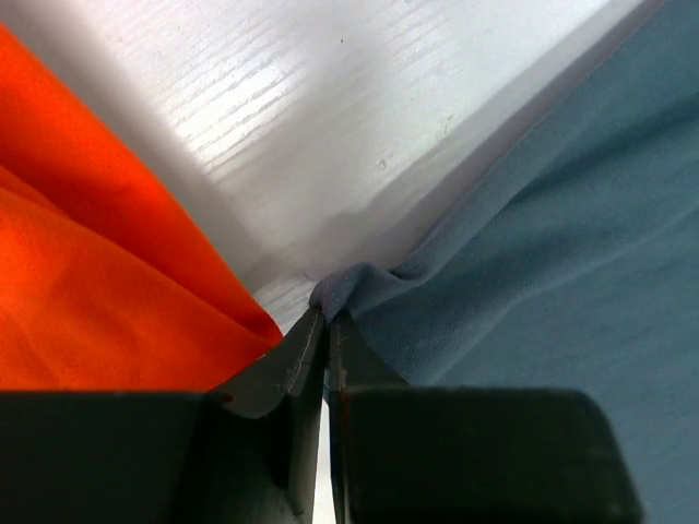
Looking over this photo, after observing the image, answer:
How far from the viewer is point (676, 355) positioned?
0.548 ft

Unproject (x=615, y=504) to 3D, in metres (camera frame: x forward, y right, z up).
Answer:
(0.030, 0.019, -0.017)

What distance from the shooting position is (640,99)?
131mm

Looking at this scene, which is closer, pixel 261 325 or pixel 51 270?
pixel 51 270

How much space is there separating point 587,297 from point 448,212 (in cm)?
6.6

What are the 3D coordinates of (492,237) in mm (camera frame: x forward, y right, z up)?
(143, 49, 11)

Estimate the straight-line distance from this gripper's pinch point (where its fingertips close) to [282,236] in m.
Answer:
0.033

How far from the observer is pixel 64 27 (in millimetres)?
123

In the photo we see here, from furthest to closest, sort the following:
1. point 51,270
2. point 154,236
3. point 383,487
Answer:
point 154,236, point 51,270, point 383,487

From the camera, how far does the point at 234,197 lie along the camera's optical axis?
0.146 m

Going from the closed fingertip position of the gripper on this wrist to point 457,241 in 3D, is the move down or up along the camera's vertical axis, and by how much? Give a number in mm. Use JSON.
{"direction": "up", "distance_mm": 26}

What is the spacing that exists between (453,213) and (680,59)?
0.081 meters

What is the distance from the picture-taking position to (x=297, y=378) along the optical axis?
0.086 metres

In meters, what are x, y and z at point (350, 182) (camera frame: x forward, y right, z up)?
(0.146, 0.002, 0.029)

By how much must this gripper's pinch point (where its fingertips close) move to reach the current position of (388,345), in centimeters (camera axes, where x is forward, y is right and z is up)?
(0.1, 2.1, -1.0)

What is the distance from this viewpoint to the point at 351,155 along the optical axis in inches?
5.58

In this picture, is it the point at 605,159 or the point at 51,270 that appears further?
the point at 605,159

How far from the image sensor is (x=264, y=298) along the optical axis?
16.3 centimetres

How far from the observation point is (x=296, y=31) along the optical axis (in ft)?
0.411

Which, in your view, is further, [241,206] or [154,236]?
[241,206]

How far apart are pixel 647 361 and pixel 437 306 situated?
0.094 metres

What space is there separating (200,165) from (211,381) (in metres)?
0.071

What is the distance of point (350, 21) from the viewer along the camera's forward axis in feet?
0.409

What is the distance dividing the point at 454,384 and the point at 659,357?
8.3cm

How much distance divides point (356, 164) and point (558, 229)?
0.232ft

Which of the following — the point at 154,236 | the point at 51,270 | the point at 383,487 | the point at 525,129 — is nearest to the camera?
the point at 383,487

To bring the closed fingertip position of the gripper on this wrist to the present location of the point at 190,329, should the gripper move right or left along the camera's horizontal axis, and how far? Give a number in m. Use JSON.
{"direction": "left", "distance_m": 0.036}
